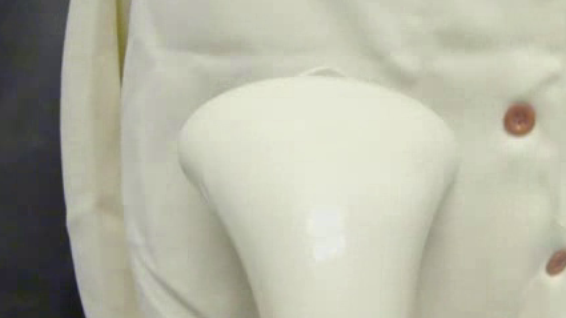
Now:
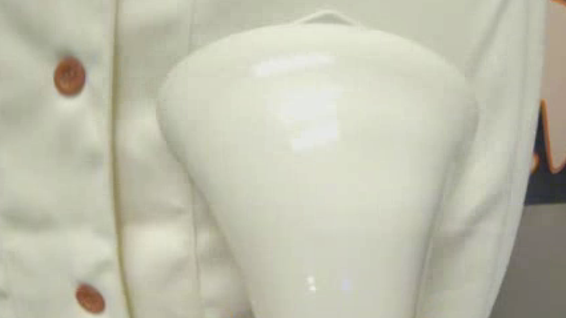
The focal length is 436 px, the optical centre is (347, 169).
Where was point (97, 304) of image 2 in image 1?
[526, 119]
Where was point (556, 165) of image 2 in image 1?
out of view
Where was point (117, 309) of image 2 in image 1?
[545, 123]
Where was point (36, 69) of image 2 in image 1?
out of view
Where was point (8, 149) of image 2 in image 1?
out of view
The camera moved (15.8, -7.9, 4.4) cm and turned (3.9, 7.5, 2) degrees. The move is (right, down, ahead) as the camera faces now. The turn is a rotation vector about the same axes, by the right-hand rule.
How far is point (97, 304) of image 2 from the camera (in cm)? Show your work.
In image 1: (526, 119)
Lens distortion: too large to triangulate
Depth ≈ 15.1 cm
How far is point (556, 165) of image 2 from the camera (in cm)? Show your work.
In image 1: out of view, so can't triangulate
Depth ≈ 61.0 cm
